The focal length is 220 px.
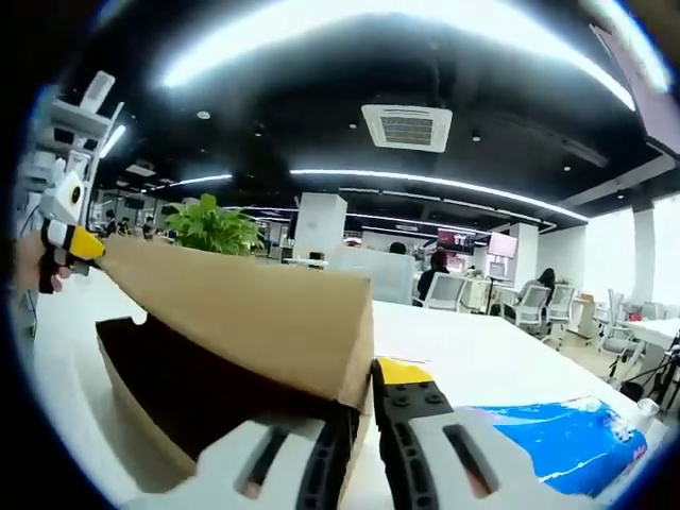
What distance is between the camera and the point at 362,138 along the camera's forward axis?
2.837m

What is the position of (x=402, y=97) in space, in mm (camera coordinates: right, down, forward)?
(463, -1718, 1883)

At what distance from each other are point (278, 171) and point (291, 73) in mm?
2772

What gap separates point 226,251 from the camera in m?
0.623

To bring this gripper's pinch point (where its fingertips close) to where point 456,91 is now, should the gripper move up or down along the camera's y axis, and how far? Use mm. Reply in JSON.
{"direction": "up", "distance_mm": 1754}

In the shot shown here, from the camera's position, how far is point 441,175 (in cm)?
363.9

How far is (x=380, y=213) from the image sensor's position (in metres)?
5.326

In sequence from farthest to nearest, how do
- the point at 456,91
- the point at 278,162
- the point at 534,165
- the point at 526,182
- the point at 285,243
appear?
the point at 285,243, the point at 278,162, the point at 526,182, the point at 534,165, the point at 456,91

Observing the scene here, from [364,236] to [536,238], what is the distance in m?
4.417

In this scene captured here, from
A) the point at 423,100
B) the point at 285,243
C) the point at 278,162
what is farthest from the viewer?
the point at 285,243

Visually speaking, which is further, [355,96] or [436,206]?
[436,206]

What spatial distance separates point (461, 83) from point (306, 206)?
157.10 inches

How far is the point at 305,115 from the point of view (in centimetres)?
235.9

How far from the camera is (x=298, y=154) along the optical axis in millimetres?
3471

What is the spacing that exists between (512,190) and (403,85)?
315.8 centimetres

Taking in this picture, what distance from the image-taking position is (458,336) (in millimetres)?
609

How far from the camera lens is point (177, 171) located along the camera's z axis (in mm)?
3754

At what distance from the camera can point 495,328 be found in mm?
708

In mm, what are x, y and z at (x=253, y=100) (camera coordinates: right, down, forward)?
(-1280, -1935, 1985)

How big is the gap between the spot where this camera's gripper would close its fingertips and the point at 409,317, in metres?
0.718

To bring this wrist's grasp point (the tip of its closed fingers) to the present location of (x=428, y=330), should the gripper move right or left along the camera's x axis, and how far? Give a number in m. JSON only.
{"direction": "right", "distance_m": 0.207}

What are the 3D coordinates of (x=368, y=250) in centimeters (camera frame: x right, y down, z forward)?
(5.3, -4.8, 121.5)

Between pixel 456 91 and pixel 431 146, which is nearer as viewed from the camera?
pixel 456 91

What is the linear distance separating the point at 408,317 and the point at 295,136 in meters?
3.126

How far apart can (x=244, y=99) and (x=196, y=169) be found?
302.4cm

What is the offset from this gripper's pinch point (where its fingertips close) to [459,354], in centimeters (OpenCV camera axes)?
(23.3, 17.5, 33.8)

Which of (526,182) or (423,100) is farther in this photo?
(526,182)
